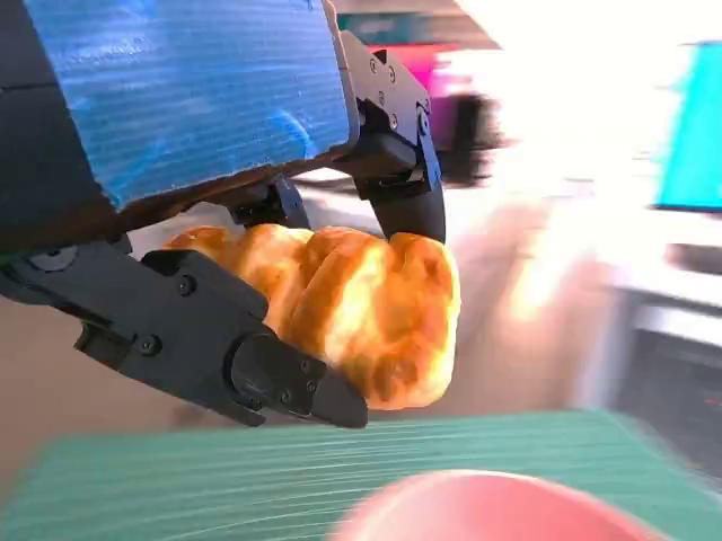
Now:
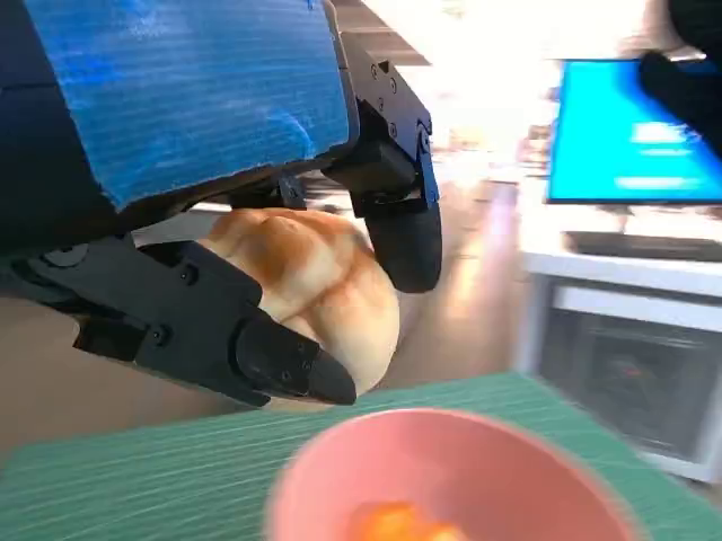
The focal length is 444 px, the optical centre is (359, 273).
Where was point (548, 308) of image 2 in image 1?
[630, 327]
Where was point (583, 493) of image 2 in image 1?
out of view
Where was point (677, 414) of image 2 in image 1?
out of view
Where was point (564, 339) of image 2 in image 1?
[645, 363]
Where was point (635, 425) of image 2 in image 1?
out of view
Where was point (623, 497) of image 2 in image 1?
out of view
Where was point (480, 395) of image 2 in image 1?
[556, 435]
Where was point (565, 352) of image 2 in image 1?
[645, 377]
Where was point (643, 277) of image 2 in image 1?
out of view
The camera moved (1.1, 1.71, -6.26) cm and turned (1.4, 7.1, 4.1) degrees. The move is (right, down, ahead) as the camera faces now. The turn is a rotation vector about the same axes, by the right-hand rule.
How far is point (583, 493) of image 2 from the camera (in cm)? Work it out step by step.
Same point in image 1: out of view, so can't triangulate
Depth by eye: about 25.1 cm
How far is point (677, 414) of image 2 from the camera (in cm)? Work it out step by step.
Same point in image 1: out of view, so can't triangulate
Depth by eye: about 107.2 cm
